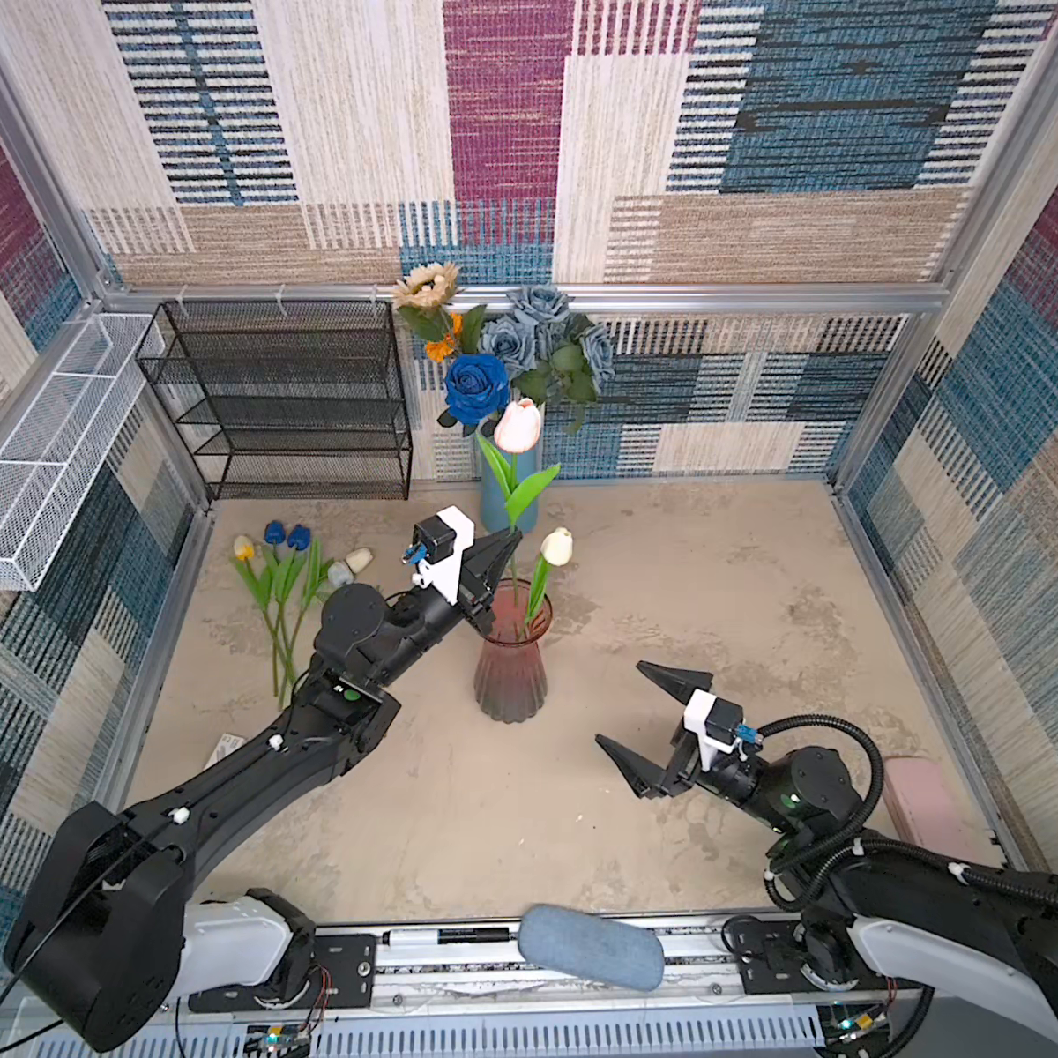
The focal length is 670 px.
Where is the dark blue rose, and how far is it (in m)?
(478, 385), 0.717 m
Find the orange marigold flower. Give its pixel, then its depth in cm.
(442, 351), 96.0 cm
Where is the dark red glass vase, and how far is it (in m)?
(510, 684), 0.999 m
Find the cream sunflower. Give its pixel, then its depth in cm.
(421, 295), 86.8 cm
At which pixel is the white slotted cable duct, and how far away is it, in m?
(763, 1031), 0.715 m
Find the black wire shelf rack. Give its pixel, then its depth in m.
(271, 399), 1.128 m
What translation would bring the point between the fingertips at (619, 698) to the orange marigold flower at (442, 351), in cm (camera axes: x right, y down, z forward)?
-21.2, -44.6, 23.2
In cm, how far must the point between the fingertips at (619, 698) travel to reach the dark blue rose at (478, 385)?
37.1
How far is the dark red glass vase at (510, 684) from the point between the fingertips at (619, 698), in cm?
29.7
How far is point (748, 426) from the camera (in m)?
1.21
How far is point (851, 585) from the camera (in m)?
1.10
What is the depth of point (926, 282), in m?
0.99
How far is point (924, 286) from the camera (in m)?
0.99
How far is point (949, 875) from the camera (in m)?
0.53
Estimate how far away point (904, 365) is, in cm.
108.4
